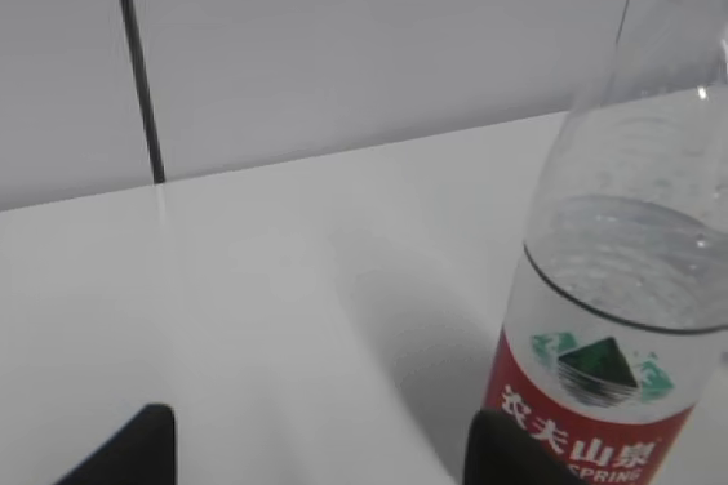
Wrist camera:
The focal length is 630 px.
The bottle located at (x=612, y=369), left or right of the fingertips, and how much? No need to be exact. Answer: 8 cm to the right
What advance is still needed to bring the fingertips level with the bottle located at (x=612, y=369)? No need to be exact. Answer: about 5 cm
